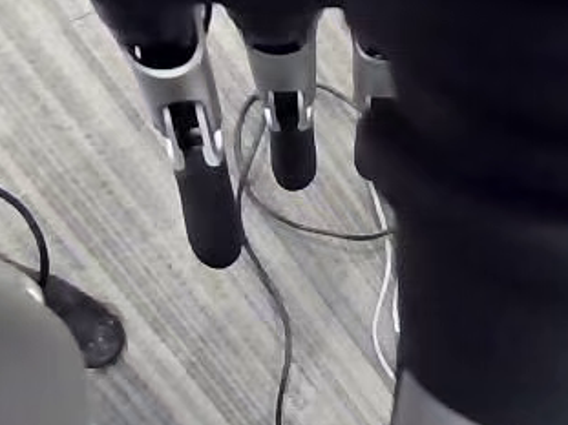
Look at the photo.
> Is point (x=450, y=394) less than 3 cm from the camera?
no
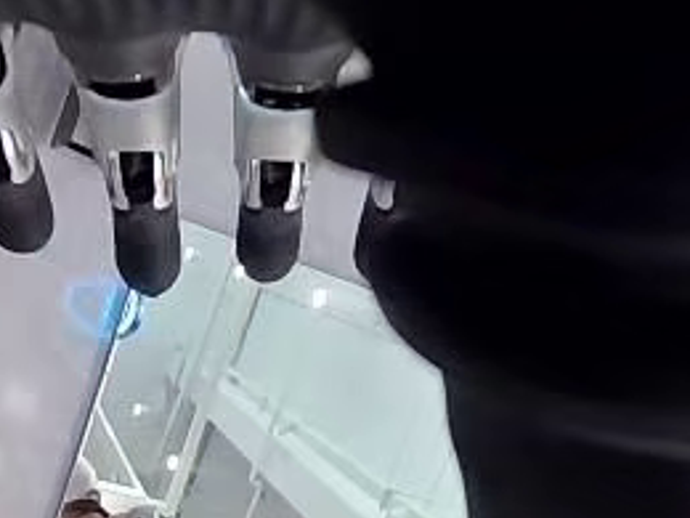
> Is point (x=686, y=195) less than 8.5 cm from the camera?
yes
